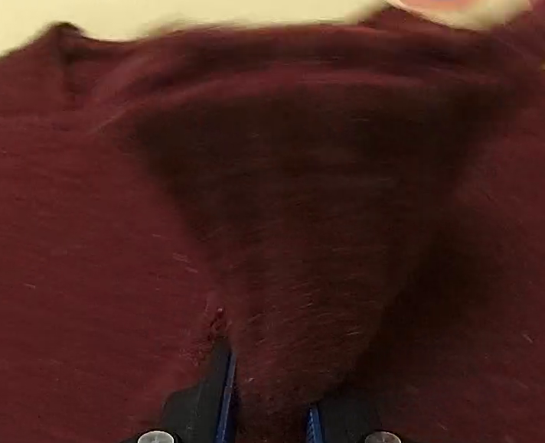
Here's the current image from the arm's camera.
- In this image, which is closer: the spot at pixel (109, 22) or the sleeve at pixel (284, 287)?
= sleeve at pixel (284, 287)
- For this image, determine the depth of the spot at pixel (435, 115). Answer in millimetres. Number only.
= 126
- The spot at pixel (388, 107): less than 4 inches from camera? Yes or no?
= no
